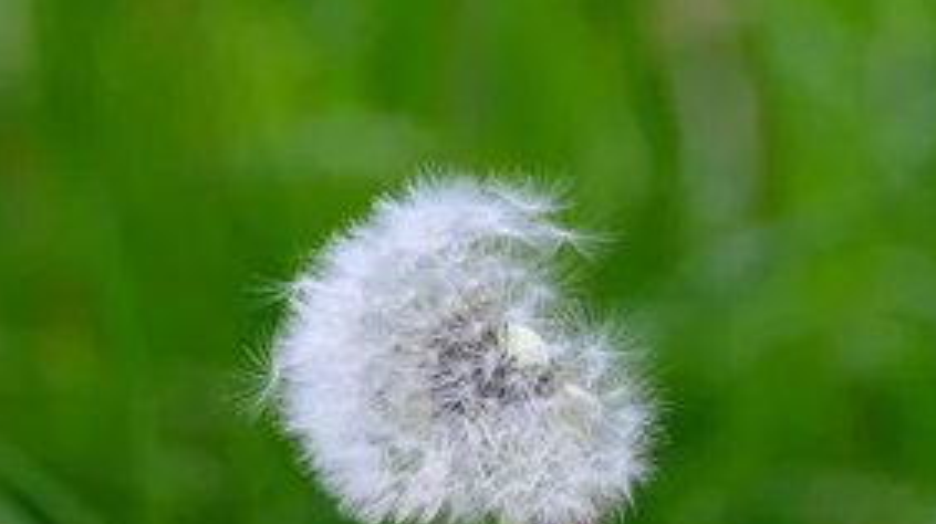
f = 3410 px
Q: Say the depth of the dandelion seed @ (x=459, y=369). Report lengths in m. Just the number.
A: 0.35
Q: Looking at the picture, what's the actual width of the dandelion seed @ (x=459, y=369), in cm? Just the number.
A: 4
